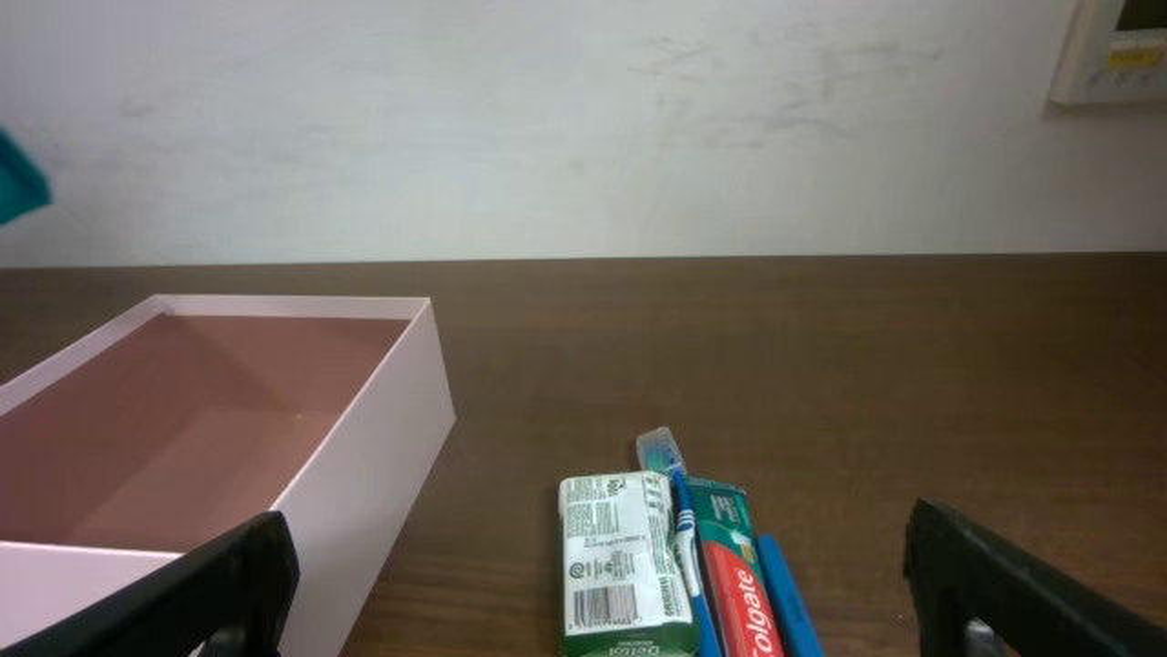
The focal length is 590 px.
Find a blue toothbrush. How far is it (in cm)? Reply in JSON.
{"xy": [659, 453], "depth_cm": 34.6}
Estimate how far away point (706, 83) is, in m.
0.538
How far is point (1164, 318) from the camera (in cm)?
46.6
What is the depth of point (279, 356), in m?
0.391
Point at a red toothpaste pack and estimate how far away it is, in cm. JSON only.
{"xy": [748, 626], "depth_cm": 24.2}
